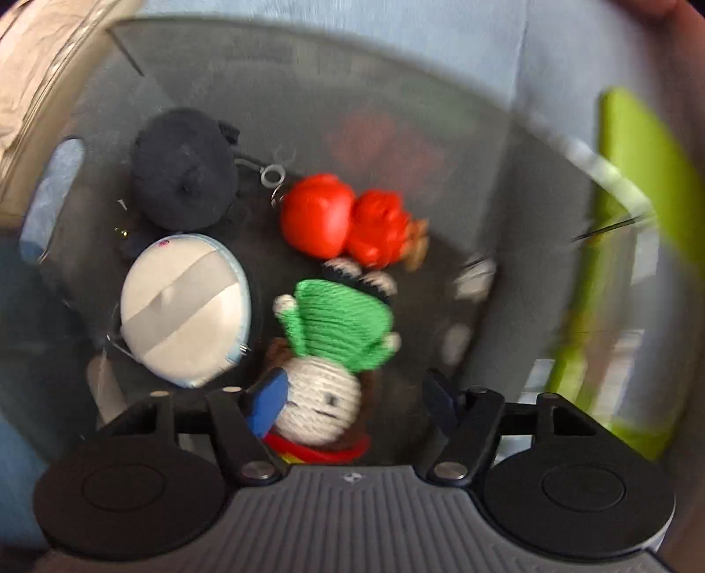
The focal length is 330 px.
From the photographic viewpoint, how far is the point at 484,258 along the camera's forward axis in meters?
0.236

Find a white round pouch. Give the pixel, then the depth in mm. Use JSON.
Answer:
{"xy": [184, 308], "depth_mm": 180}

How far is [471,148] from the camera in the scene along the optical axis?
0.241 m

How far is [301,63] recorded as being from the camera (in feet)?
0.756

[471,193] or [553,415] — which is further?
[471,193]

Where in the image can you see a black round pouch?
[183,169]

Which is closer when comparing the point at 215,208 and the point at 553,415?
the point at 553,415

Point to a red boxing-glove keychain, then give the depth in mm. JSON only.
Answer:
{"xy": [347, 223], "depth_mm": 188}

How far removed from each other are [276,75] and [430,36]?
158 millimetres

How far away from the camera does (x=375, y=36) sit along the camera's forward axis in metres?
0.238

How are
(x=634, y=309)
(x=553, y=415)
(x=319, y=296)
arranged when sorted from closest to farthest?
1. (x=553, y=415)
2. (x=319, y=296)
3. (x=634, y=309)

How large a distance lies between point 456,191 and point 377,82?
0.116 meters

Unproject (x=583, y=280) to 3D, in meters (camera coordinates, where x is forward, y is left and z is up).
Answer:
(0.210, -0.176, 0.015)

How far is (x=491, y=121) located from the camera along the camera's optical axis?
9.60 inches

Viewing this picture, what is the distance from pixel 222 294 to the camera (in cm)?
18.6

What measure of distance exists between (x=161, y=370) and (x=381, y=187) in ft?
0.652

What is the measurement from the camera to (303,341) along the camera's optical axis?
17.8 centimetres

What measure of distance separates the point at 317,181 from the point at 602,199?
9.29 inches

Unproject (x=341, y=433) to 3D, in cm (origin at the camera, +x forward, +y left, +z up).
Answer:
(15.4, 0.7, -6.7)

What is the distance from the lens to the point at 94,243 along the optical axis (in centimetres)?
21.4
